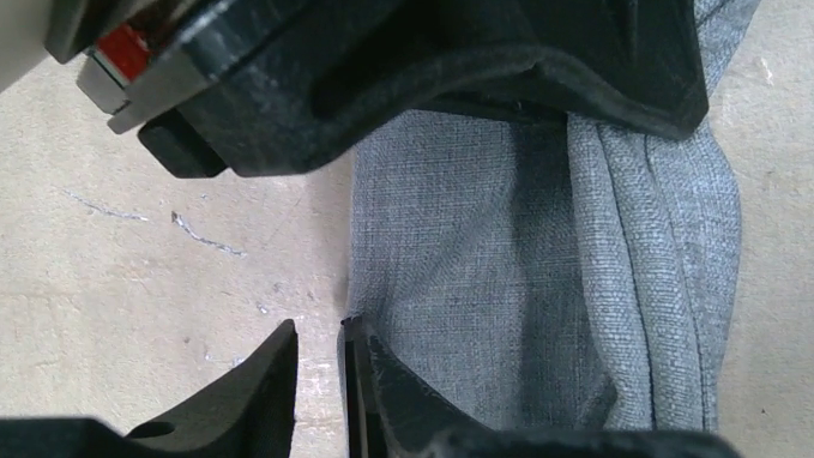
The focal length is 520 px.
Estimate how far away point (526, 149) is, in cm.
14.3
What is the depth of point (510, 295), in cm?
15.0
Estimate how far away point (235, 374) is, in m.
0.102
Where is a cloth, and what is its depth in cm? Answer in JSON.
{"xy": [547, 233], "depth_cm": 14.5}
